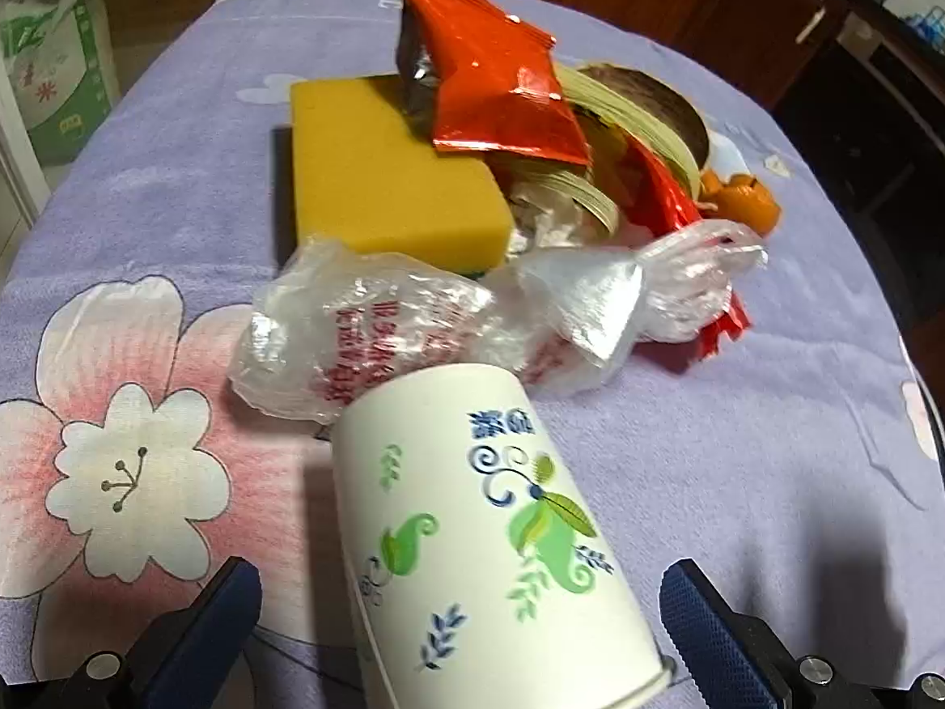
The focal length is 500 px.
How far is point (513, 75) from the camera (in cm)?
15.1
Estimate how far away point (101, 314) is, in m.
0.145
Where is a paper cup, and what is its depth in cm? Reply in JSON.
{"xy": [501, 630], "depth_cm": 8.2}
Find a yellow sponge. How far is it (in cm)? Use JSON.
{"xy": [375, 184], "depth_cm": 15.4}
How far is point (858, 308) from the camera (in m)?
0.284
